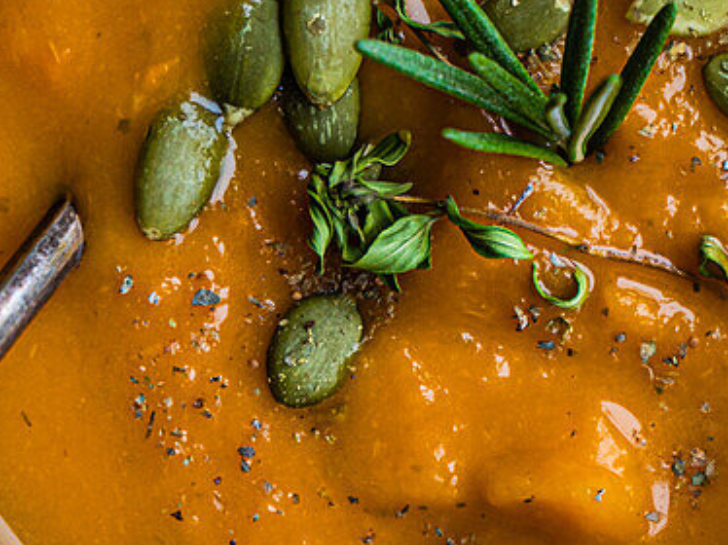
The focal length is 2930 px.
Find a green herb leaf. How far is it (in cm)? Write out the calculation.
Location: (436, 74)
Endpoints: (359, 39), (512, 111)
Apparent span = sqrt((512 - 359)^2 + (111 - 39)^2) = 169 px
True span: about 1.8 cm
Distance = focal length * true span / apparent span = 2930 * 1.8 / 169 = 31.2 cm
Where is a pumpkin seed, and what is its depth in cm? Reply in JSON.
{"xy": [324, 22], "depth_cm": 31.1}
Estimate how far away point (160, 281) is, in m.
0.316
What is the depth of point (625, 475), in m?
0.316
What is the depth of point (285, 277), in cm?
31.6
